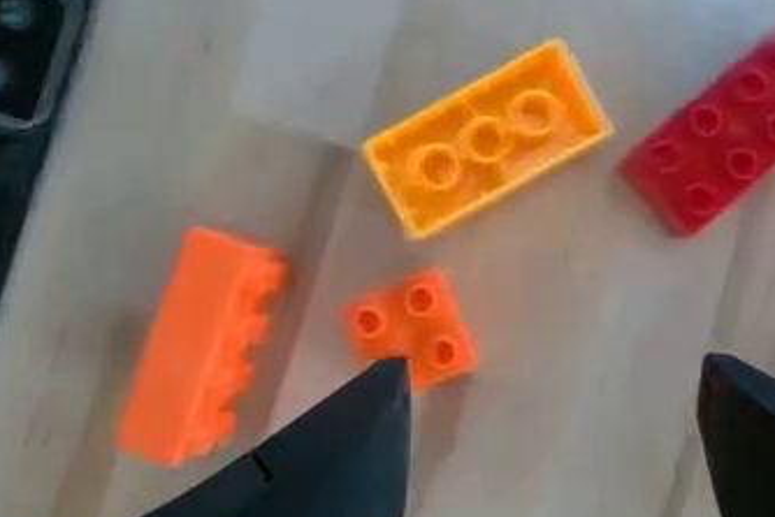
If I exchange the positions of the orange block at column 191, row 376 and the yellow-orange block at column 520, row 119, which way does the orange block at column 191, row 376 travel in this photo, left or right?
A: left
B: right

B

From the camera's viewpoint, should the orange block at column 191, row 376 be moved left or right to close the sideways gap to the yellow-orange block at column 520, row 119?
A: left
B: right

B

